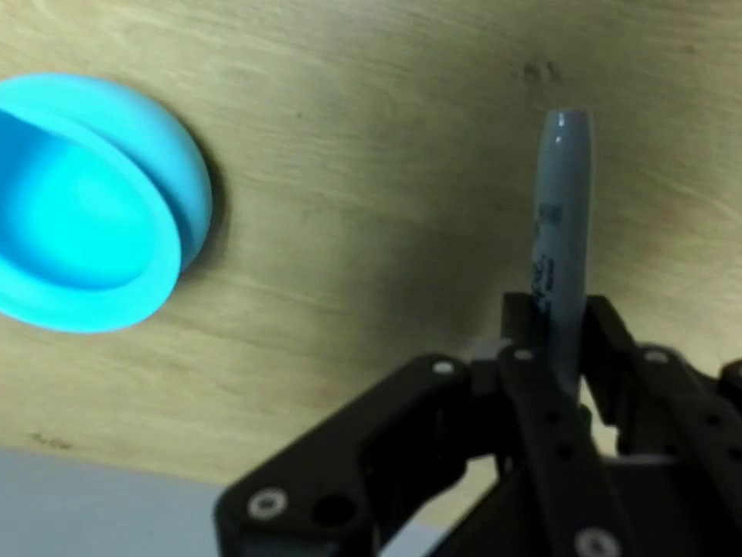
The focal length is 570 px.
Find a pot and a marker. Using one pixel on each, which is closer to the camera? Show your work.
Pot: at (67, 209), depth ≈ 25.9 cm
Marker: at (563, 201), depth ≈ 15.2 cm
Compare the depths: 15.2 < 25.9
Answer: marker
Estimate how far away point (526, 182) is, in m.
0.292
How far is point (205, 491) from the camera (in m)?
0.403
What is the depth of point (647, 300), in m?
0.335
